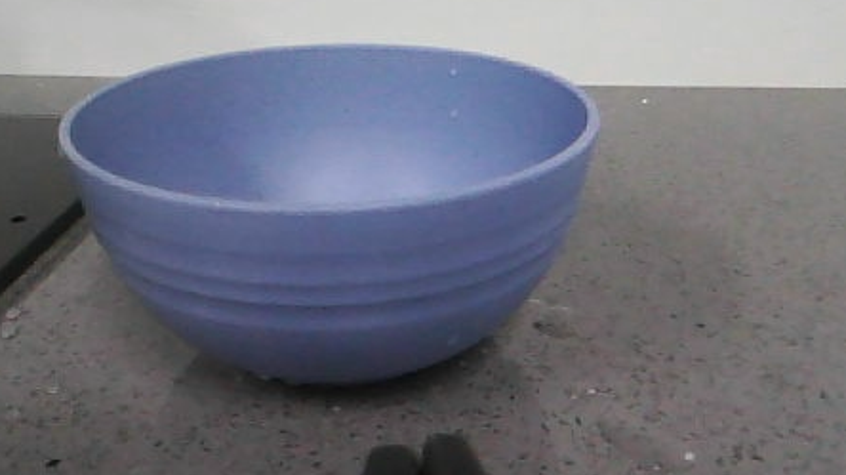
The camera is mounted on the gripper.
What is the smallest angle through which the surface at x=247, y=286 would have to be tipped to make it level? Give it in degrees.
76 degrees
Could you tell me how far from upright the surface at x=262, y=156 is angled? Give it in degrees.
19 degrees
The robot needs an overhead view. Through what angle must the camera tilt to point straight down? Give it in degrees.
65 degrees
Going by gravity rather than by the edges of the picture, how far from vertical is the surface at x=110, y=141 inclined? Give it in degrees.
22 degrees
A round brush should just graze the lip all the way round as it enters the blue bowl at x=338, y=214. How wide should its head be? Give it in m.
0.15 m
